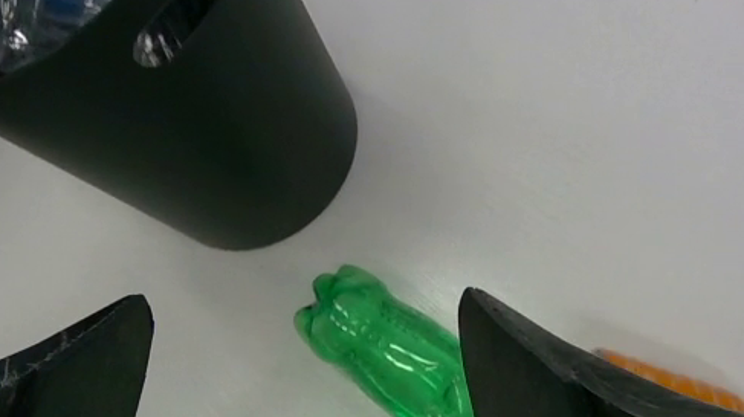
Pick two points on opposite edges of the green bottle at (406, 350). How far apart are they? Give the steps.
Actual span ≈ 5.7 cm
Endpoints: (371, 394), (432, 320)
Span in the image = sqrt((432 - 371)^2 + (394 - 320)^2) = 96 px
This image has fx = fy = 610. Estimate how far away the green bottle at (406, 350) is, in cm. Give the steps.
Depth = focal length * actual span / span in the image = 610 * 5.7 / 96 = 36.2 cm
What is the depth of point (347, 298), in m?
0.36
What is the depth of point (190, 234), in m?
0.43
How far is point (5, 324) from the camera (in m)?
0.51
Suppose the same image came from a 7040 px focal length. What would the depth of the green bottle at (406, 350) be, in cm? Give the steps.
Depth = focal length * actual span / span in the image = 7040 * 5.7 / 96 = 418.0 cm
